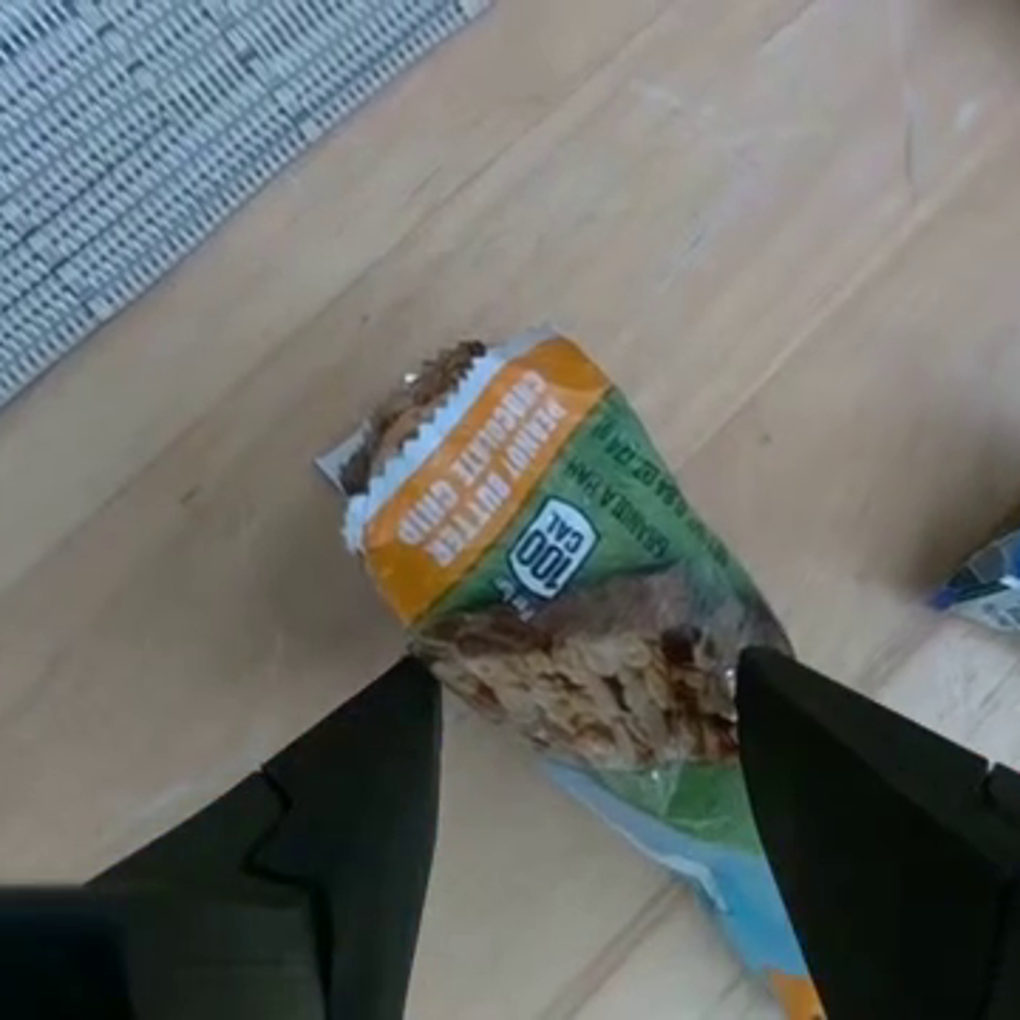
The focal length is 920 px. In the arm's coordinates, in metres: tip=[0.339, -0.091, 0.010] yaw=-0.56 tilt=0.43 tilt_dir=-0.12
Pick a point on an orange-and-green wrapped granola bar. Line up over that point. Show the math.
Orange-and-green wrapped granola bar: pixel (534, 553)
Where the gripper would land: (582, 678)
Offset right in the image ≈ -0.008 m
Offset up in the image ≈ 0.016 m
Image right, in the arm's axes = (cos(yaw), sin(yaw)) = (cos(-0.56), sin(-0.56)) = (0.847, -0.531)
Image up, in the arm's axes = (-sin(yaw), cos(yaw)) = (0.531, 0.847)
Move = offset right · image right + offset up · image up = -0.008 · (0.847, -0.531) + 0.016 · (0.531, 0.847) = (0.002, 0.018) m
New position = tip + move = (0.339, -0.091) + (0.002, 0.018) = (0.341, -0.073) m
Length of the move = √(0.002² + 0.018²) = 0.018 m
Lined up to begin with (within 0.02 m)? 0.018 < 0.02, so yes
